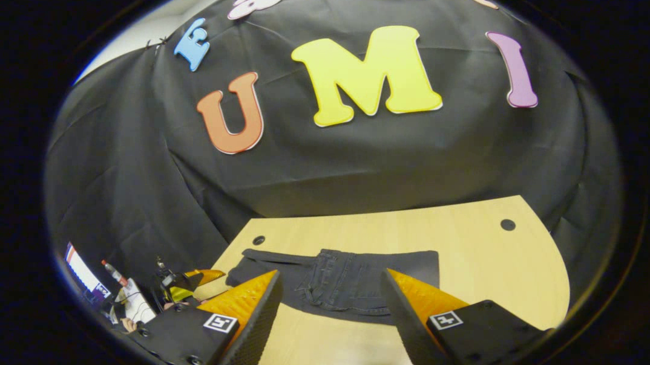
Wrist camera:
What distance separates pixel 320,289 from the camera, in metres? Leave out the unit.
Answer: 0.380
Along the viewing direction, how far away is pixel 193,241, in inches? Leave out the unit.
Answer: 30.5
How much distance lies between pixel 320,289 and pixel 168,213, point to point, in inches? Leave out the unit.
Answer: 31.2
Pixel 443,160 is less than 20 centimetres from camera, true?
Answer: No.
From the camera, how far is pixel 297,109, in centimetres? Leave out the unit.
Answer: 51.8
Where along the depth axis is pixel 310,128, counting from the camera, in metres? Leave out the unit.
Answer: 0.535
